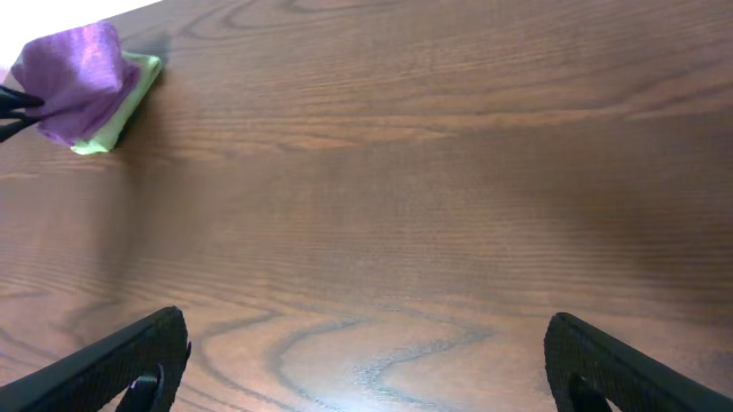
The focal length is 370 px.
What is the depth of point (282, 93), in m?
0.47
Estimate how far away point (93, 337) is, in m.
0.43
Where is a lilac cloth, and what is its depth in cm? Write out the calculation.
Location: (72, 70)
Edges: (61, 32), (97, 129)
Span in pixels = sqrt((97 - 61)**2 + (129 - 32)**2) = 103 px
Physical span ~ 14.1 cm
Distance from the camera = focal length * physical span / span in pixels = 370 * 14.1 / 103 = 50.7 cm
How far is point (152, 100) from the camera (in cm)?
56.4
